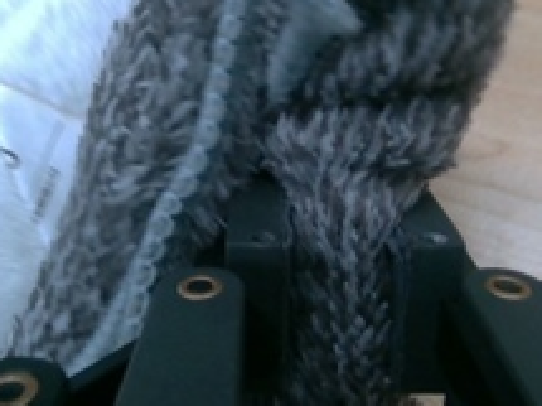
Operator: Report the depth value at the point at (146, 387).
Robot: About 2.2 in.
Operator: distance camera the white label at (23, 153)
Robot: About 4.0 in.
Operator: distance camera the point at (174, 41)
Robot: About 3.2 in.
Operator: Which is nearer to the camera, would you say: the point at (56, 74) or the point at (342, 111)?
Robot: The point at (342, 111).
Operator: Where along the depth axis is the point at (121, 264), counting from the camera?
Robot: About 3.6 in.
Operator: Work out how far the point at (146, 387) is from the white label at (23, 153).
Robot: About 2.5 in.
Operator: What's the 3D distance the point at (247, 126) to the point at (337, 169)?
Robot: About 0.6 in.
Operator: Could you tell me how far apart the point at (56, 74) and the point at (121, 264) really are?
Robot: About 1.7 in.
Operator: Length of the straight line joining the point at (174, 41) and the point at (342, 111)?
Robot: About 1.1 in.
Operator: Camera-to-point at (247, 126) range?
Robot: About 3.4 in.
